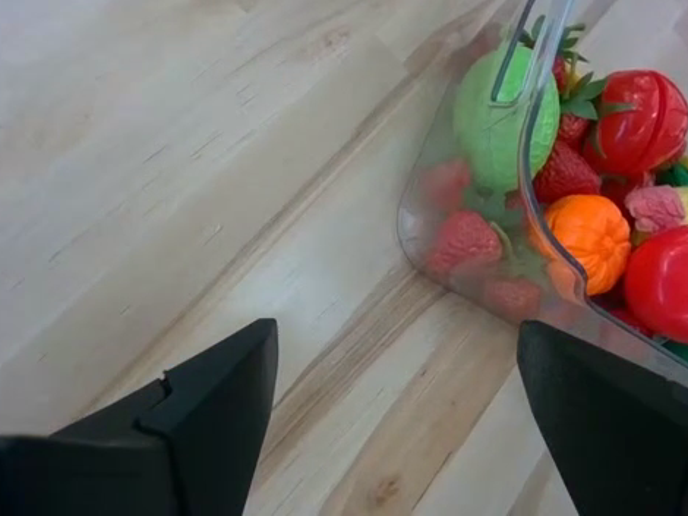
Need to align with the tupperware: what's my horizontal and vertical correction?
0.218 m right, 0.091 m up.
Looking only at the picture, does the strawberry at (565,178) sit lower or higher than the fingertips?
Higher.
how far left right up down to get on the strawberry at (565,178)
0.094 m right, 0.012 m up.
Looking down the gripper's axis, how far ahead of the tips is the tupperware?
0.271 m.
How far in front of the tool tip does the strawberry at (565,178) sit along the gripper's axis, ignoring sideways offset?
0.140 m.
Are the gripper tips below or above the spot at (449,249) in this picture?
Below.
